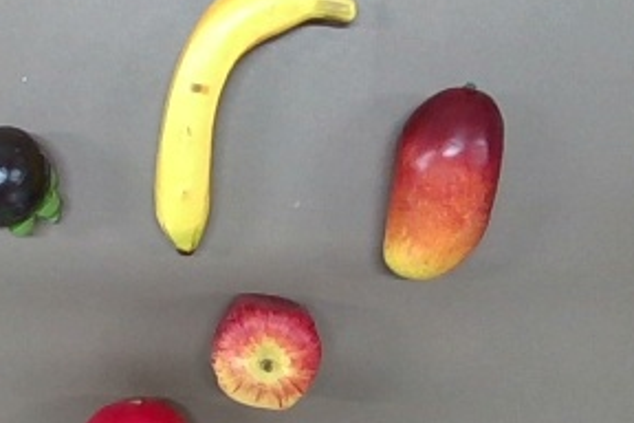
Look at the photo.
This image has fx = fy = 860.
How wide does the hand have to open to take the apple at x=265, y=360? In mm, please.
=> 64
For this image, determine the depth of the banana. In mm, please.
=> 518
